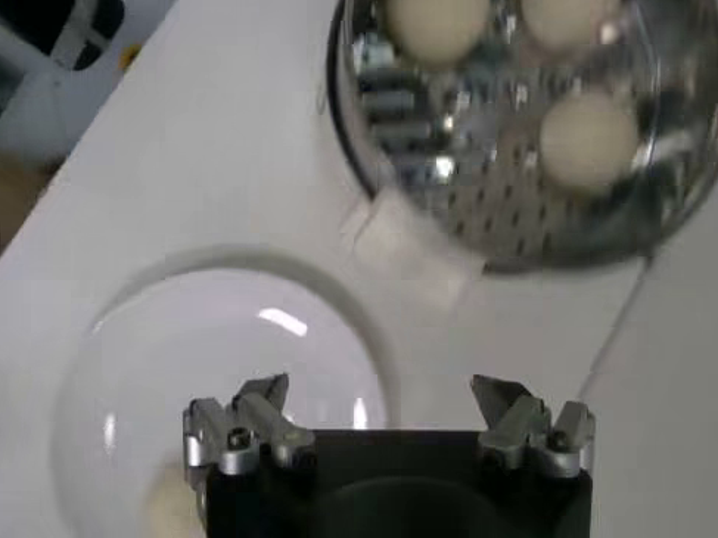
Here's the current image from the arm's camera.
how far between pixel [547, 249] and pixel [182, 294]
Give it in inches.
12.8 inches
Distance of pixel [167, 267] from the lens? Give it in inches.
18.5 inches
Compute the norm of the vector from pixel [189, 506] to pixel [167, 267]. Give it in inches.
9.3 inches
